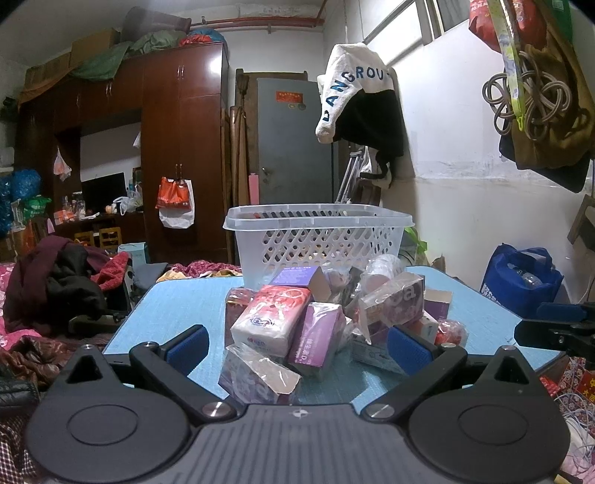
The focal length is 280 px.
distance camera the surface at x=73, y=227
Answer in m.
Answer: 2.128 m.
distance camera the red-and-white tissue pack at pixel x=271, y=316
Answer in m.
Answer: 0.251 m.
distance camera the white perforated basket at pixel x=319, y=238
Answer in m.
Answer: 0.379 m.
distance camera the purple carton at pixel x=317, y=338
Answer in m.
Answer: 0.237 m.
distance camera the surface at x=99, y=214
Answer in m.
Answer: 2.207 m.
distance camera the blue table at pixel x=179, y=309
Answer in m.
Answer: 0.384 m.
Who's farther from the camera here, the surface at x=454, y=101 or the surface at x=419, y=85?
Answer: The surface at x=419, y=85.
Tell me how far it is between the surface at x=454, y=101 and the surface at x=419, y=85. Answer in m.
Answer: 0.297 m.
